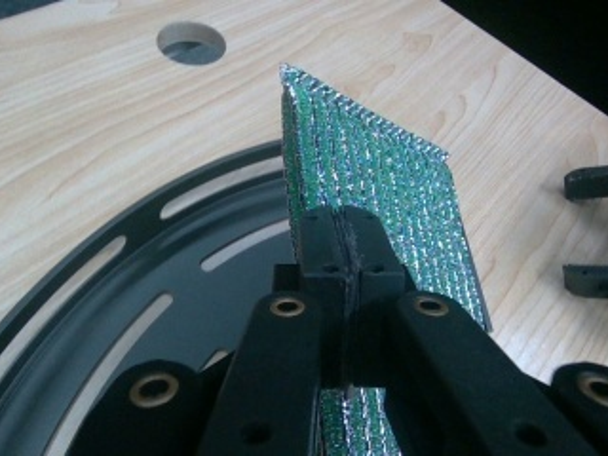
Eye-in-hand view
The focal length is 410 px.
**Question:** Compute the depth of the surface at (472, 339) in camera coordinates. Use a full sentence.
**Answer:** From the look of it, the surface at (472, 339) is 6.6 cm from the camera.

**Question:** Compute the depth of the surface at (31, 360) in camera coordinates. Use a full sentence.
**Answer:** From the look of it, the surface at (31, 360) is 17.6 cm from the camera.

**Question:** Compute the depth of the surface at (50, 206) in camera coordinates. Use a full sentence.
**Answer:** From the look of it, the surface at (50, 206) is 21.6 cm from the camera.

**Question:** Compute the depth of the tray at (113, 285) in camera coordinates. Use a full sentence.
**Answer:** From the look of it, the tray at (113, 285) is 20.0 cm from the camera.

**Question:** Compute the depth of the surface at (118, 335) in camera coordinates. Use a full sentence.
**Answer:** From the look of it, the surface at (118, 335) is 19.1 cm from the camera.

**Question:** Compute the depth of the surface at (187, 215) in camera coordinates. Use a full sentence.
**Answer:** From the look of it, the surface at (187, 215) is 22.5 cm from the camera.

